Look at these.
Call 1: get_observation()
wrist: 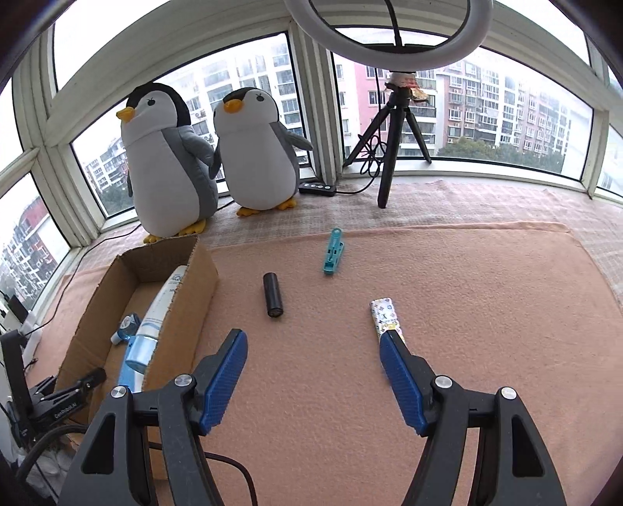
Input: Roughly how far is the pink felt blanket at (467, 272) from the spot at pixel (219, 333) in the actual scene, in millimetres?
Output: 292
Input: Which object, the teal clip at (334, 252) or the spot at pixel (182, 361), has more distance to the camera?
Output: teal clip at (334, 252)
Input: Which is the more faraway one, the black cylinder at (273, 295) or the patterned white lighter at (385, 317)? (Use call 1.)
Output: black cylinder
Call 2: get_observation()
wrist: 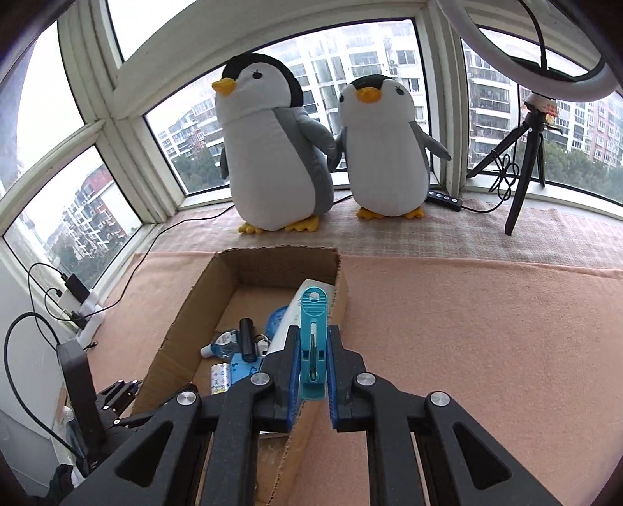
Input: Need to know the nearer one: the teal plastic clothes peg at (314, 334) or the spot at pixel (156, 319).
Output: teal plastic clothes peg at (314, 334)
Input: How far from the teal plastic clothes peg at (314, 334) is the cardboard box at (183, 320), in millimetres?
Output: 204
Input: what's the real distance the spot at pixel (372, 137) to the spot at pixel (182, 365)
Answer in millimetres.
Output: 367
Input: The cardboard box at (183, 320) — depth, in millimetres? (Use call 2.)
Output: 244
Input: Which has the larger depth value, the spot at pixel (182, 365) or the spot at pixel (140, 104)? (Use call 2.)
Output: spot at pixel (140, 104)
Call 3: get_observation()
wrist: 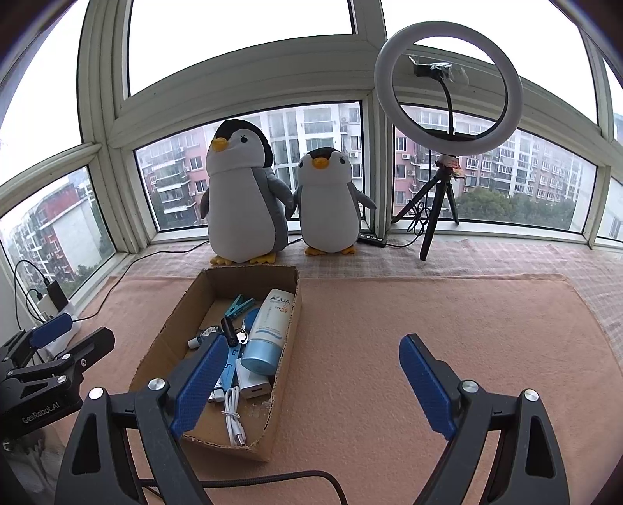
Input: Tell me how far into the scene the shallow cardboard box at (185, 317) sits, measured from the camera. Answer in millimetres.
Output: 317
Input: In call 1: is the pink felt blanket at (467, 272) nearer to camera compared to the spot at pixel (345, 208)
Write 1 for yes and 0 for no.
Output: 1
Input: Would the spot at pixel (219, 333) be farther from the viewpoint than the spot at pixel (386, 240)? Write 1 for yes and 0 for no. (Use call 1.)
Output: 0
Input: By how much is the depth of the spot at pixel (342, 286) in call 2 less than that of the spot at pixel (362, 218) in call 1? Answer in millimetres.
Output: 129
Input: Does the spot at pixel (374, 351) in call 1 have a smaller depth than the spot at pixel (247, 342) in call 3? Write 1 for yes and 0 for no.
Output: 1
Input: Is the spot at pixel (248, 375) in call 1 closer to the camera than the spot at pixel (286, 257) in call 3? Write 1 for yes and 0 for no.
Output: 1
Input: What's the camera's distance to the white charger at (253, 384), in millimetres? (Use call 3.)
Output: 237
